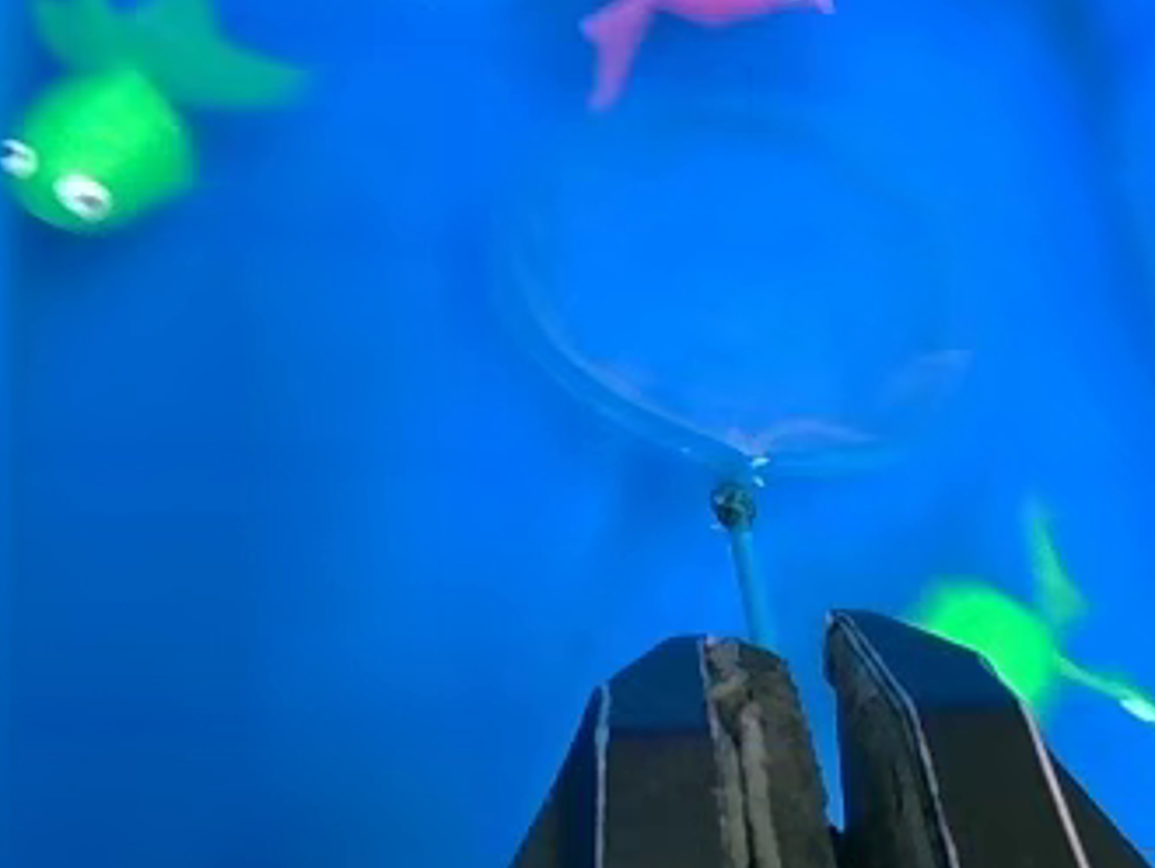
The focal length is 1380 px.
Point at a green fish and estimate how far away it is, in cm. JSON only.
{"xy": [92, 155], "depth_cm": 14.4}
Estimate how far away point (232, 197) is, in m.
0.16
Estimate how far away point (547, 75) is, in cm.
18.4
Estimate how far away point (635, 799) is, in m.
0.07
